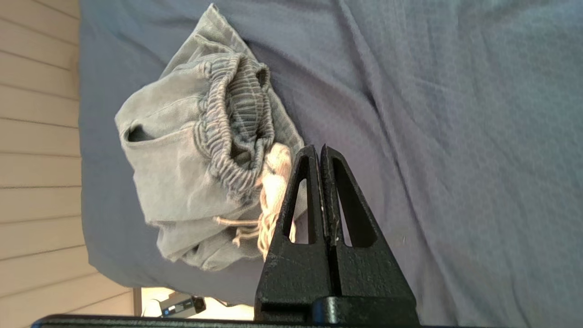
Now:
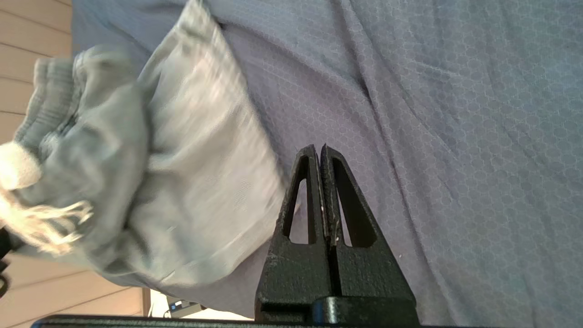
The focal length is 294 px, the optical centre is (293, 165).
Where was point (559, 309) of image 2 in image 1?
[531, 277]
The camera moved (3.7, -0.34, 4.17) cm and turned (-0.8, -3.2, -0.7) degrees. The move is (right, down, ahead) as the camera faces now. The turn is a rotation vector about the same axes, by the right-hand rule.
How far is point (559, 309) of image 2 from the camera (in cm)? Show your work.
Same point in image 1: (531, 277)
Lens distortion: small
Corrected for the turn = (531, 277) rotated by (0.8, 3.2, 0.7) degrees = (557, 281)
Shift in y = 281 - 309 = -28 px
Pixels from centre = 281 - 165 = 116 px
Depth = (focal length * move down - pixels from centre * move ahead) / shift = (294 * (-0.34) - 116 * 4.17) / (-28) = (-99.96 - 483.72) / (-28) = -583.68 / (-28) = 20.8 cm
